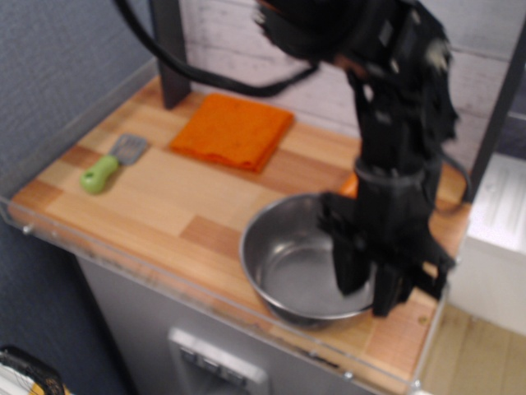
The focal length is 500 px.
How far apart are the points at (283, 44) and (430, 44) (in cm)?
7.9
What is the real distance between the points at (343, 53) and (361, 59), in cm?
1.4
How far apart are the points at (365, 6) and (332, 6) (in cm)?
1.2
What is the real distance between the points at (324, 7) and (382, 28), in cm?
4.7
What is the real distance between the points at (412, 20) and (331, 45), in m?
0.055
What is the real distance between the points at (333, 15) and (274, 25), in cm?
2.7
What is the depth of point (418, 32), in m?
0.226
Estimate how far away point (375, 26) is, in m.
0.212
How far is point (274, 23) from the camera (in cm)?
19.7
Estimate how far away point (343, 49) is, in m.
0.190
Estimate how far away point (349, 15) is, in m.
0.181
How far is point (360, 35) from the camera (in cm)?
20.7
